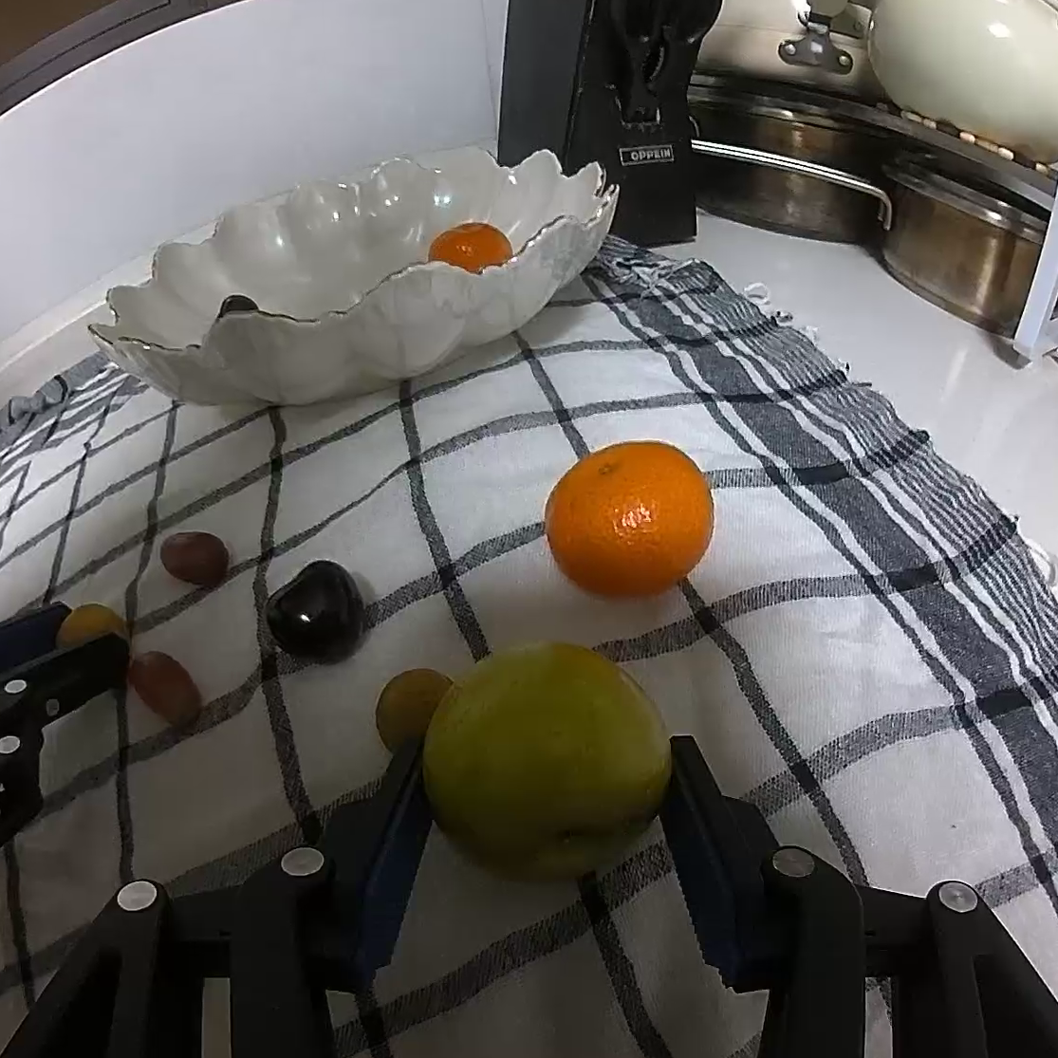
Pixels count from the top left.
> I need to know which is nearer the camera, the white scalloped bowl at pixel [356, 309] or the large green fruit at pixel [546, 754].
the large green fruit
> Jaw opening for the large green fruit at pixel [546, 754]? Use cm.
4.4 cm
